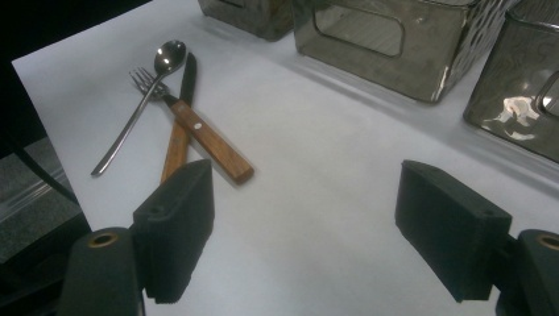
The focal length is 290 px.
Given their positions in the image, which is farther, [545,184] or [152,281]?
[545,184]

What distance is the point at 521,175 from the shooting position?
17.6cm

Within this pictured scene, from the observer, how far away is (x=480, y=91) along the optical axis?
0.185 metres

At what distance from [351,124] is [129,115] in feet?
0.689

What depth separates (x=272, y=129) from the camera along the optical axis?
0.235 metres

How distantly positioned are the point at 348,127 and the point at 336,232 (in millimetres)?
88

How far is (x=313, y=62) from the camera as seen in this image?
28.5 centimetres

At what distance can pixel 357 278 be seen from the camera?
0.506 feet

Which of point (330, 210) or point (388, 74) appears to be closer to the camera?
point (330, 210)

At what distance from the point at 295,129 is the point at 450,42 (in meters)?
0.119

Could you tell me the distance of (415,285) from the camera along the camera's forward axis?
14.8cm

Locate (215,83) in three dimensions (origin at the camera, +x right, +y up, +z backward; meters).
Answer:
(-0.064, 0.075, -0.289)

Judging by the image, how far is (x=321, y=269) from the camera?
0.526ft

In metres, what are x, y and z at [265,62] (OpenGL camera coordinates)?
(-0.014, 0.100, -0.299)

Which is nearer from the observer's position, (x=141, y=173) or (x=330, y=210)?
(x=330, y=210)

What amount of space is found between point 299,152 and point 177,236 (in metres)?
0.154

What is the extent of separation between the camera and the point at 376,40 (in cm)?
21.7

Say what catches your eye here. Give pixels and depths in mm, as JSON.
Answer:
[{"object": "wood-handled fork", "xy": [211, 141], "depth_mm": 217}, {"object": "wood-handled knife", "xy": [174, 152], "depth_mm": 222}, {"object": "spoon", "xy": [168, 55], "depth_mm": 319}]
